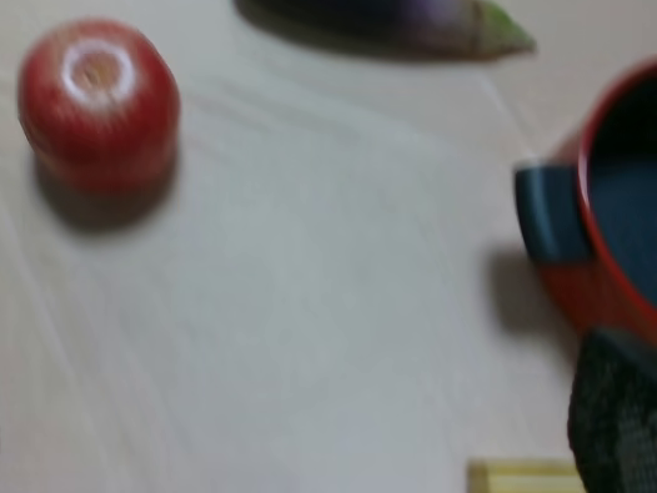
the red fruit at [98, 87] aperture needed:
0.070 metres.
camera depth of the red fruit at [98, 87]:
0.324 metres.
